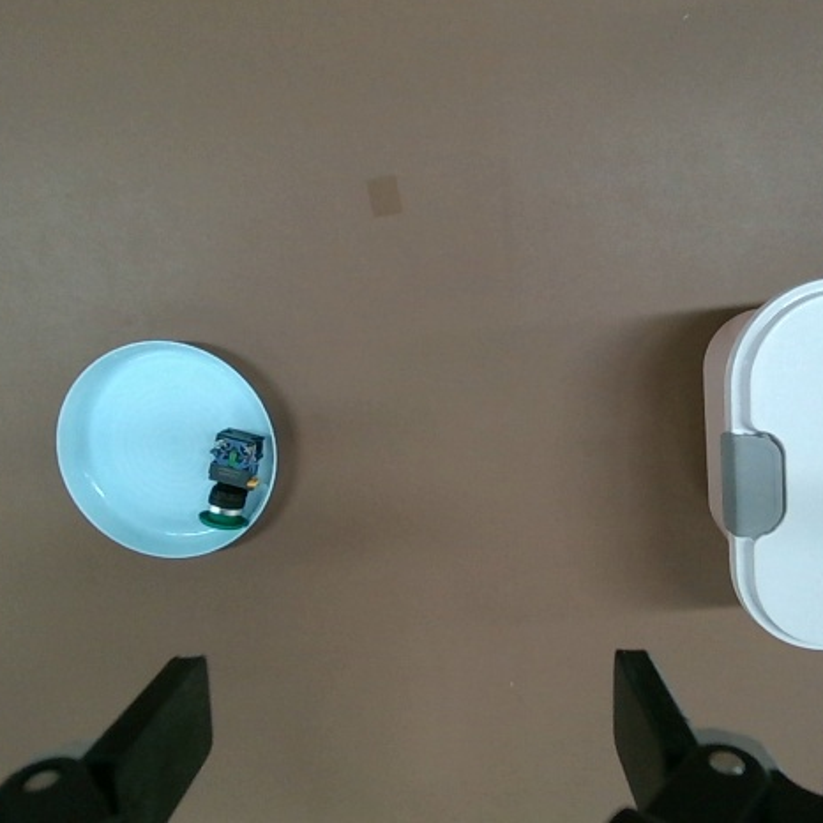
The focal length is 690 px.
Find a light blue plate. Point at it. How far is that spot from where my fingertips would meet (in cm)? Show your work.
Where the fingertips would meet: pixel (416, 665), depth ≈ 16.4 cm
Light blue plate: pixel (145, 412), depth ≈ 57.7 cm
Ahead = object depth − fingertip depth = 57.7 − 16.4 = 41.3 cm
Right of the fingertips ≈ -25.5 cm
Down from the fingertips ≈ -5.8 cm
Straight-line distance = √(ahead² + right² + down²) = √(41.3² + (-25.5)² + (-5.8)²) = 48.9 cm
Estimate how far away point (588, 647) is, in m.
0.602
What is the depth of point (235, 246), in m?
0.553
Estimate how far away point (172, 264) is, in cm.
55.8
